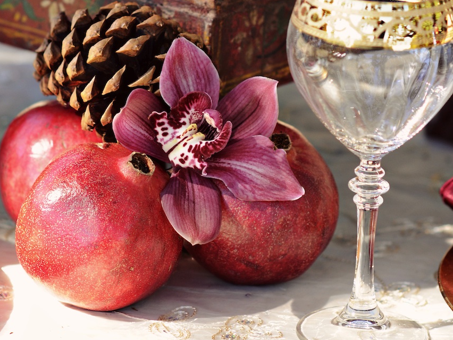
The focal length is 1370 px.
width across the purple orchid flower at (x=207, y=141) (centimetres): 8
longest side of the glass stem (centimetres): 8
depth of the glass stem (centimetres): 66
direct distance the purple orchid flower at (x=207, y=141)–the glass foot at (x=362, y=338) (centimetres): 12
